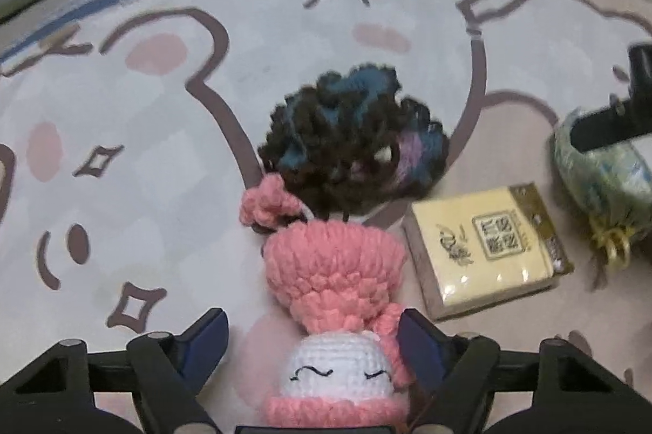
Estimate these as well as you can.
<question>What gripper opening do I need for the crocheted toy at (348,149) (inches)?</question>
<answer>About 2.9 inches.</answer>
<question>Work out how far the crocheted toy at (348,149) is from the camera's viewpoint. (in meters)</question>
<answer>Maybe 0.182 meters.</answer>
